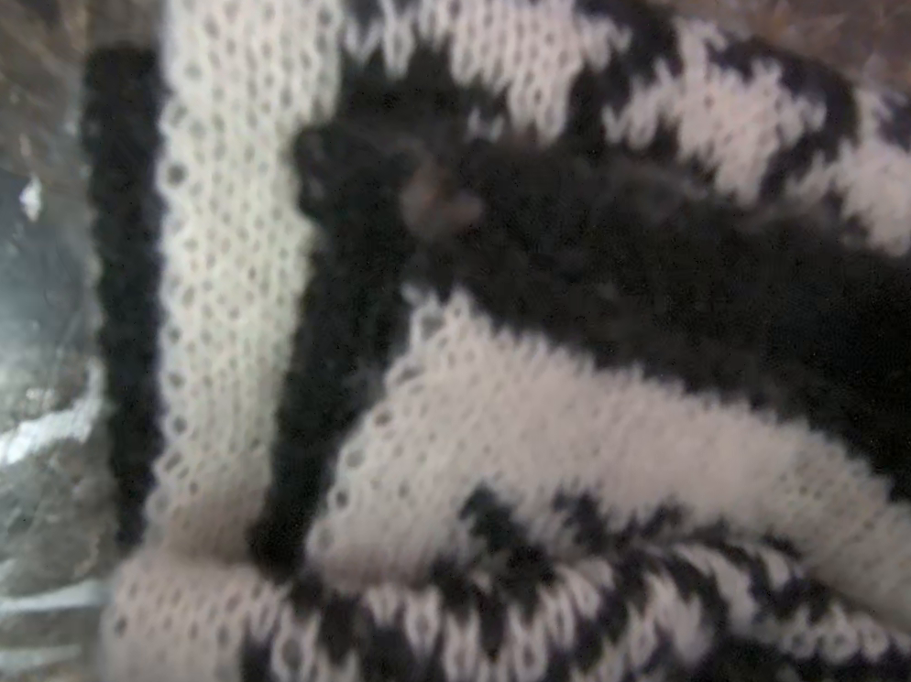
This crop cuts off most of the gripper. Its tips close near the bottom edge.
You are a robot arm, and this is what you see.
In the hand cam, gripper up or down to aim squarely at the black-and-white houndstooth knitted blanket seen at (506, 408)?
Aiming the end effector at the black-and-white houndstooth knitted blanket requires, in the camera image, a move up.
